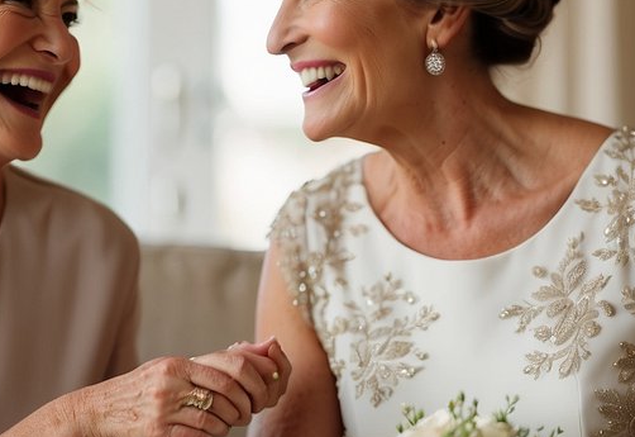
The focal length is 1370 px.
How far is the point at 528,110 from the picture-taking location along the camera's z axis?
2.08 meters

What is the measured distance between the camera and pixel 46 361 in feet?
6.62

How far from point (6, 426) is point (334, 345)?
49 centimetres

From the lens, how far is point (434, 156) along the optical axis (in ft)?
6.67

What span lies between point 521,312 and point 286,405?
14.7 inches

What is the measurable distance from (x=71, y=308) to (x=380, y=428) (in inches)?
19.7

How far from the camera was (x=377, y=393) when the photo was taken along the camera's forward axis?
6.48 feet

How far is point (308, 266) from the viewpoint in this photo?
2.07 meters

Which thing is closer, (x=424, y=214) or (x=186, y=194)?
(x=424, y=214)

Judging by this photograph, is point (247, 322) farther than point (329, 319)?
Yes

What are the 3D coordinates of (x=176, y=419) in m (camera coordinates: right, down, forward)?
(-0.18, 0.25, 1.70)

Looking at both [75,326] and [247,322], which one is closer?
[75,326]

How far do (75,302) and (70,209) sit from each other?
6.3 inches

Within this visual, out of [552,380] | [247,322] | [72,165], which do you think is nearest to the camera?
[552,380]

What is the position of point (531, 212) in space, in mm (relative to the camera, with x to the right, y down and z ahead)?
(305, -9, 1989)

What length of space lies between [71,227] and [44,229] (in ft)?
0.15

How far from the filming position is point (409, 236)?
6.76 feet

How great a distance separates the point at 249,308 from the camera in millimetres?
2673

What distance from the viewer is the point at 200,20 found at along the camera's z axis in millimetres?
4615

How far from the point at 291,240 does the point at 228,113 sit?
262cm

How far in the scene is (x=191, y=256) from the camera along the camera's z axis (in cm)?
275

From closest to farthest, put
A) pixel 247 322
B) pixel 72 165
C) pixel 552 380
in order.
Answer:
pixel 552 380 < pixel 247 322 < pixel 72 165

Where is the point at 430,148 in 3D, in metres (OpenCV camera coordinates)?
(0.16, -0.10, 2.03)
